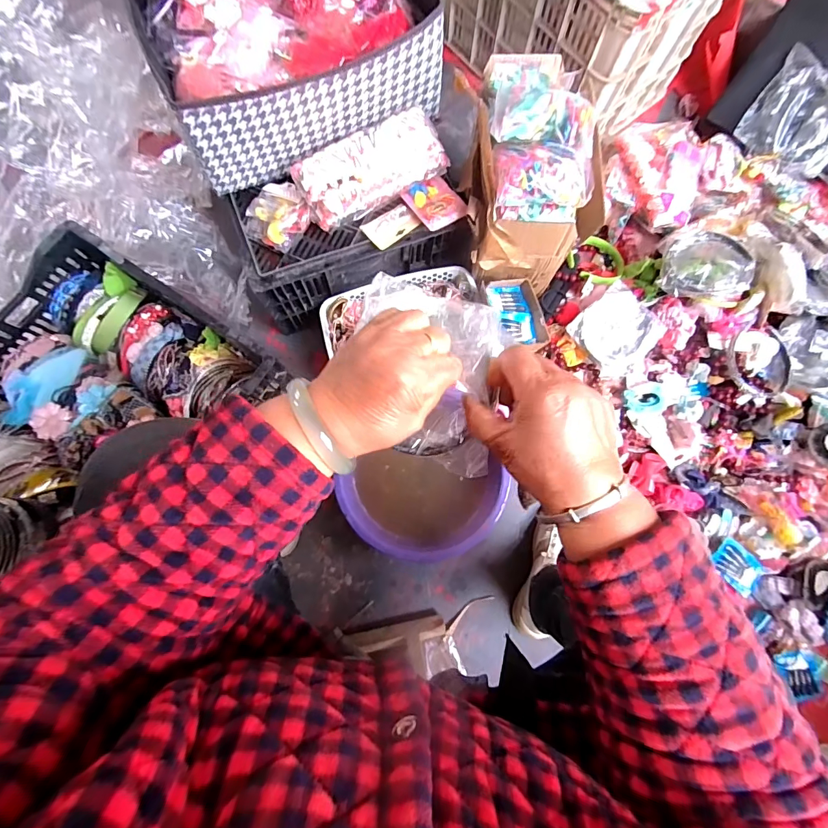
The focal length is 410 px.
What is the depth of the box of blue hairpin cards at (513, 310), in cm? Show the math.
Endpoints: (505, 280), (537, 349)
Real size ≈ 13.8 cm
Apparent size = √((537 − 505)² + (349 − 280)²) = 76 px
Distance from the camera = focal length × real size ÷ apparent size = 410 × 13.8 ÷ 76 = 74.4 cm
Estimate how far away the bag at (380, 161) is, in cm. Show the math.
Endpoints: (306, 201), (437, 137)
Real size ≈ 23.2 cm
Apparent size = √((437 − 306)² + (201 − 137)²) = 146 px
Distance from the camera = focal length × real size ÷ apparent size = 410 × 23.2 ÷ 146 = 65.2 cm
